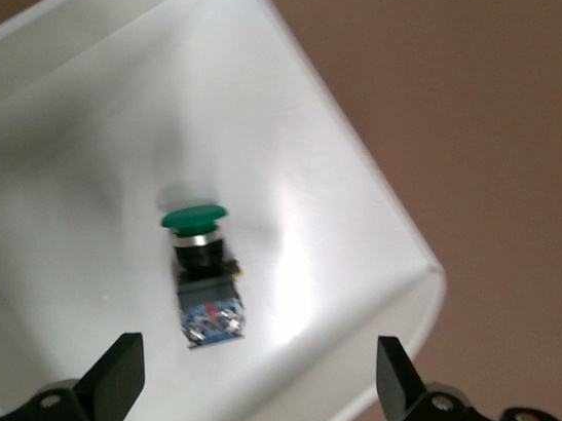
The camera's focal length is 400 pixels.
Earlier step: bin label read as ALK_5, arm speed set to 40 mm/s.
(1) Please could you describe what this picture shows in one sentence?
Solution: A push button with a green mushroom-shaped cap lies in a white tray on a brown surface, with two black gripper fingers at the bottom edge of the view.
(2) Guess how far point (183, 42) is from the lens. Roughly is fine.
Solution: 25 cm.
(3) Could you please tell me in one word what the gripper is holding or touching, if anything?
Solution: Nothing
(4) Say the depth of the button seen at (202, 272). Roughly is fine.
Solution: 25 cm.
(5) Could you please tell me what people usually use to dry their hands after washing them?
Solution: A towel
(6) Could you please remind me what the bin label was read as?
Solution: The bin label was read as ALK_5.
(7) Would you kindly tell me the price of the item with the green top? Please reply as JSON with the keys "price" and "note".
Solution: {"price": null, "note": "The price can't be told from the photo."}
